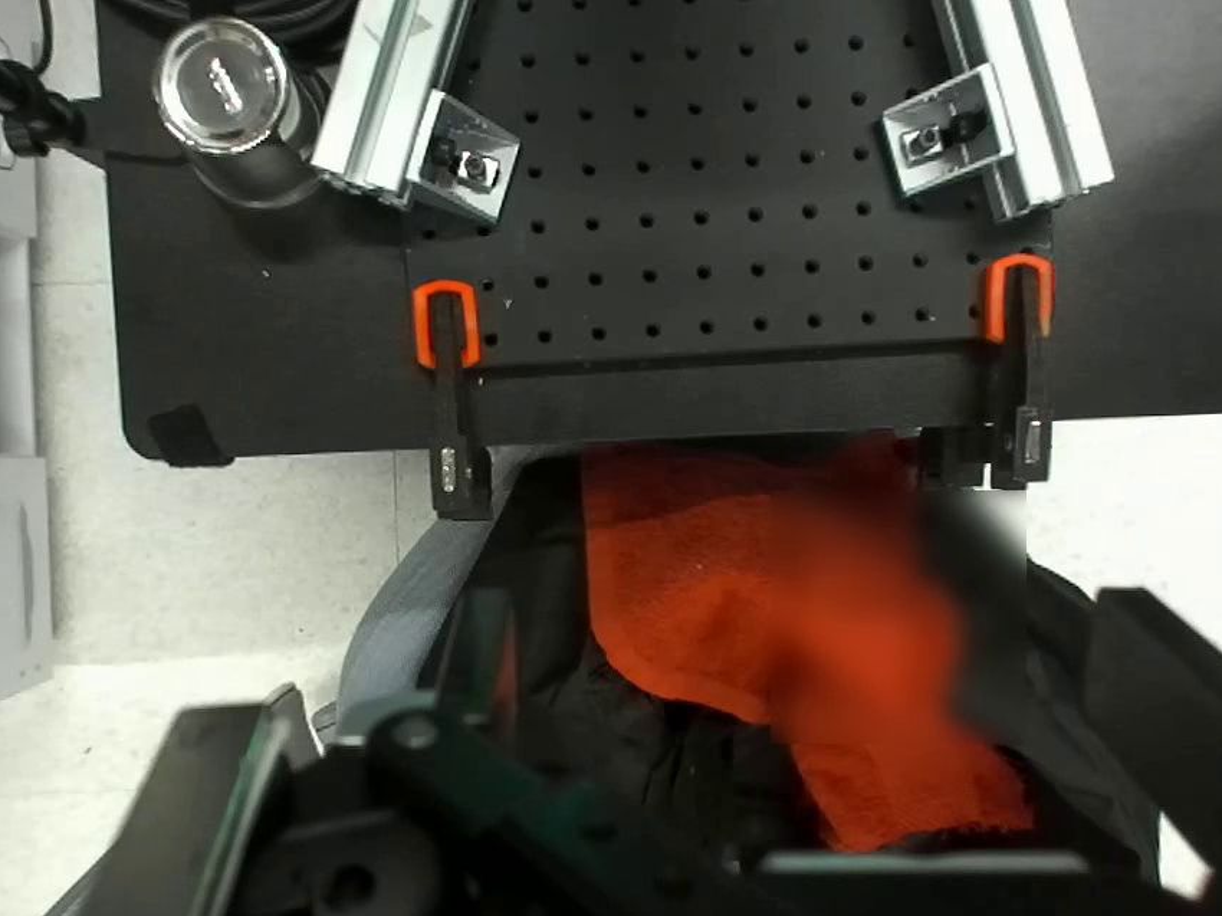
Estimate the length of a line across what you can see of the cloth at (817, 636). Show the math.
Real size ≈ 16.2 cm
Edges: (653, 694), (942, 593)
Size in the image = √((942 - 653)² + (694 - 593)²) = 306 px
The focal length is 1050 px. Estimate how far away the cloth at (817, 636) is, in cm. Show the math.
Depth = focal length · real size / size in the image = 1050 · 16.2 / 306 = 55.6 cm
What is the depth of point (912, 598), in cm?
54.5
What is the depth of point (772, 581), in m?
0.54
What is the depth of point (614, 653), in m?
0.57
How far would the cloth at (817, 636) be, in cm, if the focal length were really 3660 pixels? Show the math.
Depth = focal length · real size / size in the image = 3660 · 16.2 / 306 = 193.8 cm
